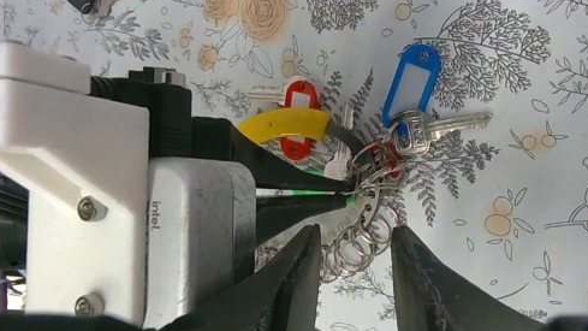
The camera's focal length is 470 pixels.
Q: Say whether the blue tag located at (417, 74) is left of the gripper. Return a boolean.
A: false
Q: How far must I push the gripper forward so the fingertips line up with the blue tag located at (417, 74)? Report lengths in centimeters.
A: about 12.0 centimeters
